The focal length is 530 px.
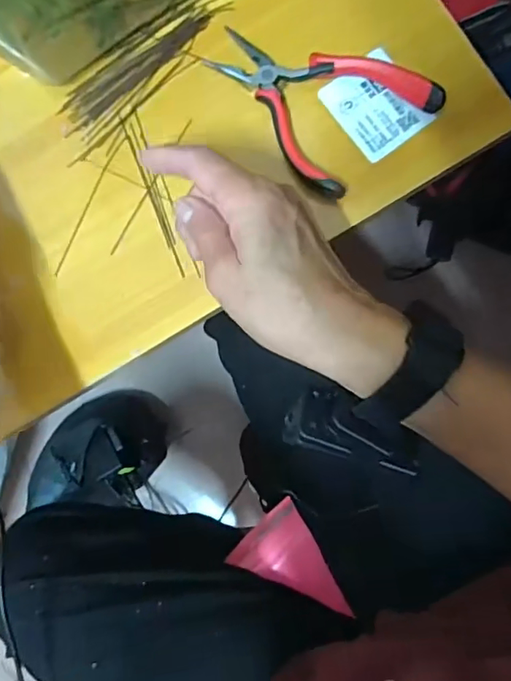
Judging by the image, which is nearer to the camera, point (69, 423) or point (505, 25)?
point (505, 25)

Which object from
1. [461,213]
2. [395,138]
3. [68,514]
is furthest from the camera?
[461,213]

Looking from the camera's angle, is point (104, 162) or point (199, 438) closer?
point (104, 162)

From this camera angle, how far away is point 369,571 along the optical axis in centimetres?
42.7

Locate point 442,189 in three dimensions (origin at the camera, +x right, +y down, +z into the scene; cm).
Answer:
(25.1, -20.3, 71.4)

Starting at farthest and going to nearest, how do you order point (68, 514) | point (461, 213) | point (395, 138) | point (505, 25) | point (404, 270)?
point (404, 270) → point (461, 213) → point (505, 25) → point (68, 514) → point (395, 138)

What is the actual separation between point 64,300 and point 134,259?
0.169 feet

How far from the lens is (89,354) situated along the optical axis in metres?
0.337

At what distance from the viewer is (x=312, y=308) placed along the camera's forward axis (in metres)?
0.237

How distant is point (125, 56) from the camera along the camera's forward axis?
35.1 cm

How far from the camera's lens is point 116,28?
34.7 cm

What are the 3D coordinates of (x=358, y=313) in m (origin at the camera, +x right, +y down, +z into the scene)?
(0.047, -0.013, 0.242)

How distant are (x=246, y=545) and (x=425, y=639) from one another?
0.233 metres

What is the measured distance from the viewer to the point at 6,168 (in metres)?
0.354

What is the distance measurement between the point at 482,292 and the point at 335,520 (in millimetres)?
496

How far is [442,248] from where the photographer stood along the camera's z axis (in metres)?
0.804

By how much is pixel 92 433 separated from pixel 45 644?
0.386 m

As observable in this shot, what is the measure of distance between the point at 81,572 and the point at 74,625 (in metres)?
0.053

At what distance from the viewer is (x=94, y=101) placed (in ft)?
1.159

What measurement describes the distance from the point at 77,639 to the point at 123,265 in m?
0.299

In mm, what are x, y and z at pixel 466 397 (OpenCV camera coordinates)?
(95, 25, 237)

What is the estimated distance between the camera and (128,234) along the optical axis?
0.343m

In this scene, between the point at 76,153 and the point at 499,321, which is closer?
the point at 76,153
